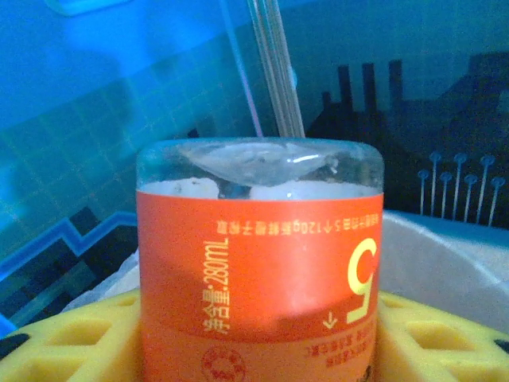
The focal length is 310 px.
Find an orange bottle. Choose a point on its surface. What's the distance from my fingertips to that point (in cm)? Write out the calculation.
Where the fingertips would meet: pixel (258, 304), depth ≈ 9.3 cm
Orange bottle: pixel (258, 263), depth ≈ 5.7 cm
Ahead = object depth - fingertip depth = 5.7 - 9.3 = -3.6 cm
Right of the fingertips ≈ 0.0 cm
Down from the fingertips ≈ -2.1 cm
Total distance = √(ahead² + right² + down²) = √((-3.6)² + 0.0² + (-2.1)²) = 4.2 cm
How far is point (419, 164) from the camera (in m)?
0.556
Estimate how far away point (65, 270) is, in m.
0.356
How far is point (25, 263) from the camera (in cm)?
32.4
